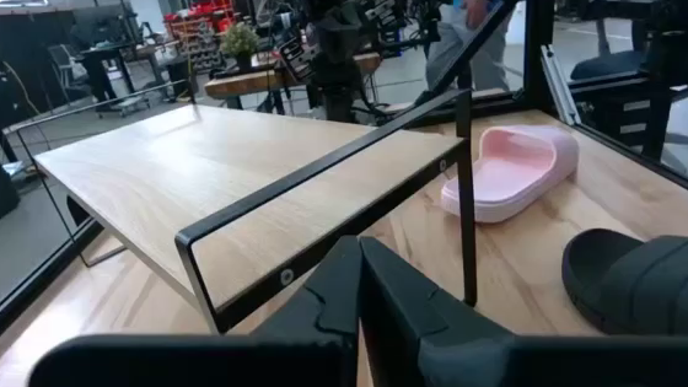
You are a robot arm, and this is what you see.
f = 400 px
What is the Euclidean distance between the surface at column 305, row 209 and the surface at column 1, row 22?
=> Roughly 496.8 cm.
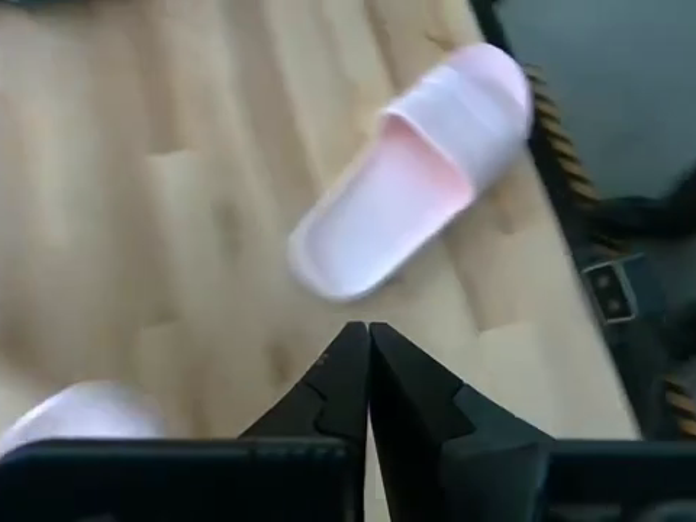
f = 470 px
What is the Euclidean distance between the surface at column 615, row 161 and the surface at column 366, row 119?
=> Roughly 115.6 cm.
